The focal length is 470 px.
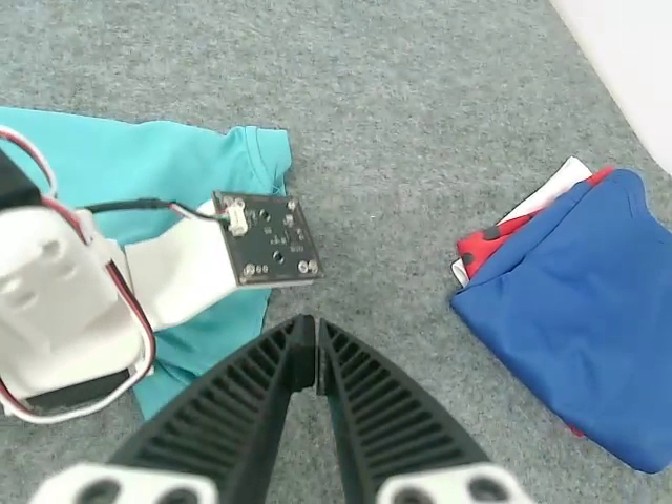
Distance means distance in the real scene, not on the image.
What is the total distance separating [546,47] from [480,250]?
12.06 inches

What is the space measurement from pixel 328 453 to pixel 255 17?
1.149 feet

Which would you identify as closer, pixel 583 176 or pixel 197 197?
pixel 197 197

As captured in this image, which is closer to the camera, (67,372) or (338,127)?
(67,372)

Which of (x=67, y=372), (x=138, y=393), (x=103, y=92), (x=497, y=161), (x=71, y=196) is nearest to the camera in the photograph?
(x=67, y=372)

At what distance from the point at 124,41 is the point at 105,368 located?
0.961ft

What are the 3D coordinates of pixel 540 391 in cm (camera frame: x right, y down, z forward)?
(11.6, 8.3, 28.6)

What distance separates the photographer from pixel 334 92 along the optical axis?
39.1cm

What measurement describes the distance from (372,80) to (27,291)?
34.2cm

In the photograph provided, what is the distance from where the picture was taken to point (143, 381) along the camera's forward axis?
0.833 ft

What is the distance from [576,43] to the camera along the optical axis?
1.724 feet

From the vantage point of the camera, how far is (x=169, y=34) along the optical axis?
14.67 inches

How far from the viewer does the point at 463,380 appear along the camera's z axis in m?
0.305

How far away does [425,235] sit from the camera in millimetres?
349

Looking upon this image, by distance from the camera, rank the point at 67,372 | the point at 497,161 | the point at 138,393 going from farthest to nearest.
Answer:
1. the point at 497,161
2. the point at 138,393
3. the point at 67,372

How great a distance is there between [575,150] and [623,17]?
0.594 feet

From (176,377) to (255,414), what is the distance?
184 millimetres

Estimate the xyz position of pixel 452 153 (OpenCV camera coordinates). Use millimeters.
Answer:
(87, -82, 394)

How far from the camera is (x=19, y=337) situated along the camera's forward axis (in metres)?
0.136

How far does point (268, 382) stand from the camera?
10.7 cm

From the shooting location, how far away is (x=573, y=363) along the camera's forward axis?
0.931 ft

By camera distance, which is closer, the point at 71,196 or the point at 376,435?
the point at 376,435

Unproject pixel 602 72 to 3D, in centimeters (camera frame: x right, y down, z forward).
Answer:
(27.4, -19.3, 51.1)
